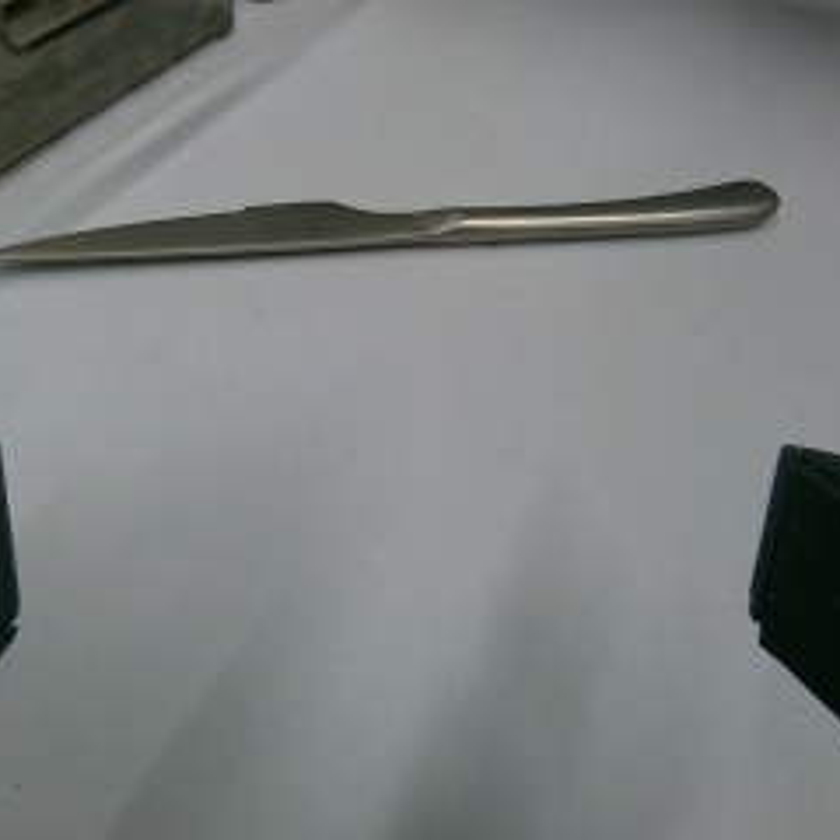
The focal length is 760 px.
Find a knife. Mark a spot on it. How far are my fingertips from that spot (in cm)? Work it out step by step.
Where the fingertips would meet: pixel (379, 470), depth ~ 11.4 cm
Knife: pixel (323, 225), depth ~ 21.6 cm
Forward = object depth - fingertip depth = 21.6 - 11.4 = 10.2 cm
Right of the fingertips ~ -0.7 cm
Down from the fingertips ~ -6.3 cm
Total distance = sqrt(forward**2 + right**2 + down**2) = sqrt(10.2**2 + (-0.7)**2 + (-6.3)**2) = 12.0 cm
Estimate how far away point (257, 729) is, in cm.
13.2
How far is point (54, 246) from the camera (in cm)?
20.0
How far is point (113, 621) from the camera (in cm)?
14.2
